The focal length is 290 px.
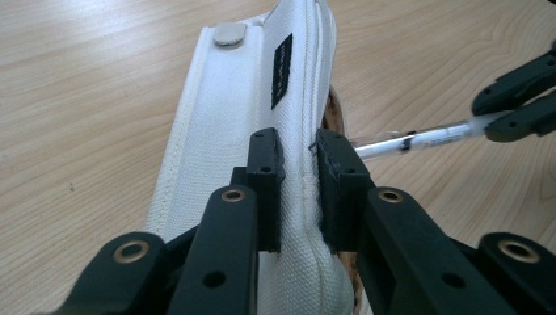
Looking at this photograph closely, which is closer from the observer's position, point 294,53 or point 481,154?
point 294,53

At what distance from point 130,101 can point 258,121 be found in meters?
0.11

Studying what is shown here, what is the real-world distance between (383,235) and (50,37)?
0.981 ft

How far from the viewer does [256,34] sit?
0.23 meters

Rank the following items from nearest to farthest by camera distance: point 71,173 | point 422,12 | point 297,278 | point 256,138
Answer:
point 297,278
point 256,138
point 71,173
point 422,12

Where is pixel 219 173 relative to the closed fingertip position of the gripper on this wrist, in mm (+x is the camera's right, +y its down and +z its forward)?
(-45, 8, 60)

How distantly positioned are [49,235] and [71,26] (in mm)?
189

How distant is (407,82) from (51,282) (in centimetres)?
30.2

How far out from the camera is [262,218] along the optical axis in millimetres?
87

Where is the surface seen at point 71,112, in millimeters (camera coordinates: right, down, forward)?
(-147, -33, 201)

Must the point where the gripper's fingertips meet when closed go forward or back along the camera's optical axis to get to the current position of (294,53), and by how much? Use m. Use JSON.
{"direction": "forward", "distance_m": 0.036}

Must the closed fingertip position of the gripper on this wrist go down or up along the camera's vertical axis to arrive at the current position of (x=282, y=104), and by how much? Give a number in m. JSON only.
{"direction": "up", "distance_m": 0.027}

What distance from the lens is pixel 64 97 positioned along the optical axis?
206mm

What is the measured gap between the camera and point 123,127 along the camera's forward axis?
0.655 feet

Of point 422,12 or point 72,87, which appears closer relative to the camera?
point 72,87

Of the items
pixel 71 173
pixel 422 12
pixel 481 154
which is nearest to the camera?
pixel 71 173

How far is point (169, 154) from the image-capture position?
182mm

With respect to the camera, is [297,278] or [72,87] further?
[72,87]

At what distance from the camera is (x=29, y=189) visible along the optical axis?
0.17m

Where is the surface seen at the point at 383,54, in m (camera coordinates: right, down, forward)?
(0.107, -0.105, 0.288)

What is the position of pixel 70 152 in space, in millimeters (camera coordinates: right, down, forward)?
(-136, -3, 184)

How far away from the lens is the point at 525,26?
0.36m

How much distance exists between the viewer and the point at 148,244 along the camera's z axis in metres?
0.06

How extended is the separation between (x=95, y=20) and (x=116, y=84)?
87mm

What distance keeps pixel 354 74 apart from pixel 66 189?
9.51 inches

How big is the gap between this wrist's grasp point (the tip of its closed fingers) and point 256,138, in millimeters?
21

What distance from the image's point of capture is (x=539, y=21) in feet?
1.22
